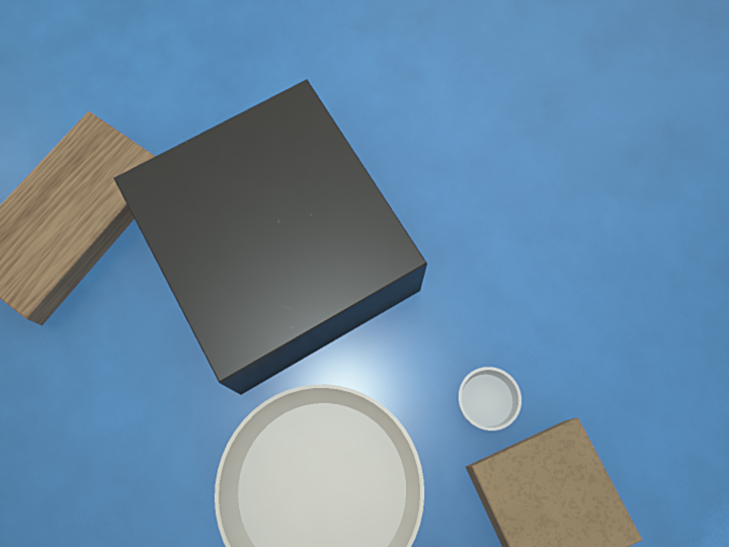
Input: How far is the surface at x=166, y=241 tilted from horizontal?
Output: 0 deg
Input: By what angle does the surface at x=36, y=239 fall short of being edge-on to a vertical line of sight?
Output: 90 deg
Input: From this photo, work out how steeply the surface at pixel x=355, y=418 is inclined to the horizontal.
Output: 0 deg
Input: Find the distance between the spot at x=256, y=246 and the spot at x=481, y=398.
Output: 16.2 cm
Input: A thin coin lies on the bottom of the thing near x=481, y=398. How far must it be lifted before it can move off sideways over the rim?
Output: 1.1 cm
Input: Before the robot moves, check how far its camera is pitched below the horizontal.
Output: 73 deg
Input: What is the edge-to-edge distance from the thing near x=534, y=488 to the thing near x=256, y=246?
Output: 10.5 cm
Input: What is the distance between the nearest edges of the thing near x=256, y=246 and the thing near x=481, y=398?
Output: 6.1 cm
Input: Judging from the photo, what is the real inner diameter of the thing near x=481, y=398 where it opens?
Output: 3.4 cm
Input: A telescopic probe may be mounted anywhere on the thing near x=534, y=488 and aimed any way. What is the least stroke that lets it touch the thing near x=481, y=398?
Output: 1.1 cm
